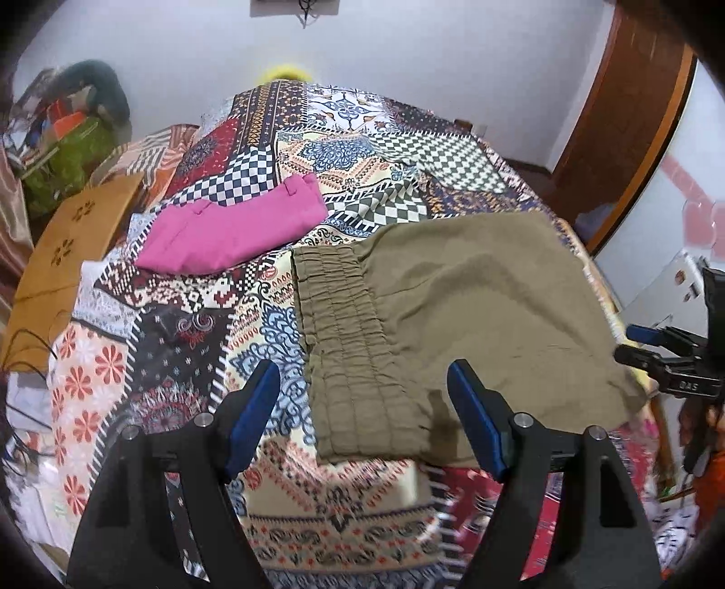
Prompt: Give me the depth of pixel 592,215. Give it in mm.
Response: 1312 mm

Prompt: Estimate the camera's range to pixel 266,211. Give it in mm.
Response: 350 mm

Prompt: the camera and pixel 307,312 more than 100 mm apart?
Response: yes

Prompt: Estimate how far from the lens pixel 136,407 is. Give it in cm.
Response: 17.2 cm

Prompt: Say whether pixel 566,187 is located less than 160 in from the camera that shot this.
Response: yes

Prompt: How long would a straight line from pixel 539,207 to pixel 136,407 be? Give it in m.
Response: 0.637 m

